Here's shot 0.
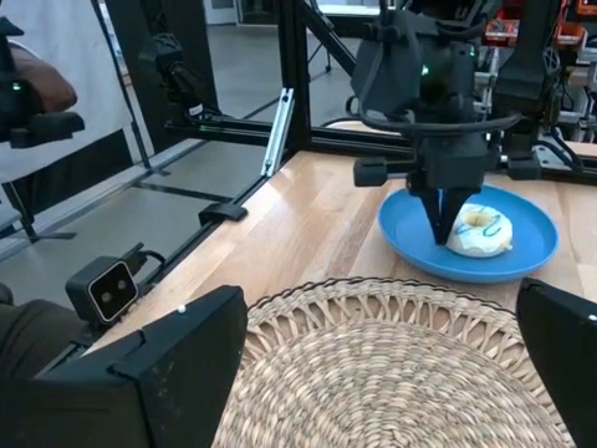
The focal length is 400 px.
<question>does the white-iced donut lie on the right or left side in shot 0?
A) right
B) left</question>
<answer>A) right</answer>
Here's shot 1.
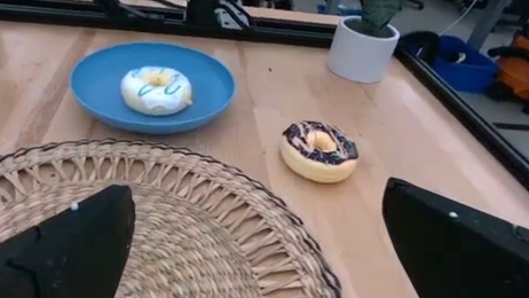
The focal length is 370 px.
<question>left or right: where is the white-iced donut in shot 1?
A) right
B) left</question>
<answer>B) left</answer>
